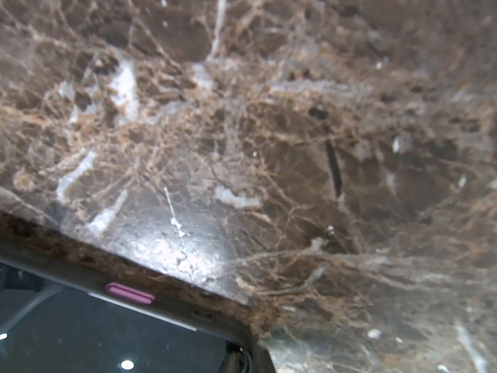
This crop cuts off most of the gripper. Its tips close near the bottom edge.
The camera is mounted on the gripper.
**State whether the bare black phone appears left or right of the gripper. Format: JSON**
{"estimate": "left"}

**Please report the distance between the lens and the bare black phone. Answer in inches. Format: JSON**
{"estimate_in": 4.1}

